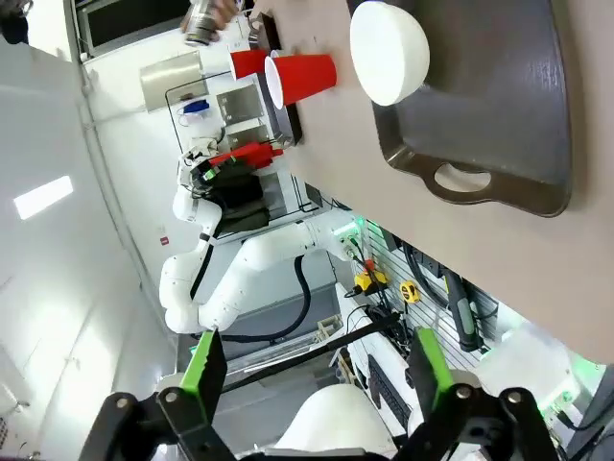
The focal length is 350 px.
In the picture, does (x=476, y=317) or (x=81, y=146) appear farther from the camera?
(x=81, y=146)

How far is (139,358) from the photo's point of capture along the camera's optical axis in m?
3.12

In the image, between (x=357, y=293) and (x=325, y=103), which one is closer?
(x=325, y=103)

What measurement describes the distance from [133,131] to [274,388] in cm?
349.4

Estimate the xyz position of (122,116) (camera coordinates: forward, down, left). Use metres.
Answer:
(3.371, -1.371, 2.141)

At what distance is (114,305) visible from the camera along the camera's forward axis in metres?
2.95

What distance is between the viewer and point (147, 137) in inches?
139.98

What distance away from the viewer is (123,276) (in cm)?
337.0

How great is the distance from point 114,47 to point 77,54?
1.496ft

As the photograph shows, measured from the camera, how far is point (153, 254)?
407.8cm

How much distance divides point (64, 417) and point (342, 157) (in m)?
2.31

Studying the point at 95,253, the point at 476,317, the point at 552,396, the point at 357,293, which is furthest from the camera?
the point at 95,253

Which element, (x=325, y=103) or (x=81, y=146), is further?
(x=81, y=146)

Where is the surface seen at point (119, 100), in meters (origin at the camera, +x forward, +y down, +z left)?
(3.292, -1.548, 2.163)

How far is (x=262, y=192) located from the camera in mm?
4437

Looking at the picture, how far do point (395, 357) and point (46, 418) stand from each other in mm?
2015

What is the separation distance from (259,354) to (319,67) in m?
4.71

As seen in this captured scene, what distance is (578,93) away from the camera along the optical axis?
0.17m

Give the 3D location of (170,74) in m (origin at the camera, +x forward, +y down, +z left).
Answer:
(3.371, -1.823, 1.578)

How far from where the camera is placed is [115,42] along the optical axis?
3.02 m

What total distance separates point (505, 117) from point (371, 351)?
1.12 meters

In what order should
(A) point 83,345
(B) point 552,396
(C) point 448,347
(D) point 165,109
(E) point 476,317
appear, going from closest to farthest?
1. (B) point 552,396
2. (E) point 476,317
3. (C) point 448,347
4. (A) point 83,345
5. (D) point 165,109

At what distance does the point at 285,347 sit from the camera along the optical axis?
4.77 m
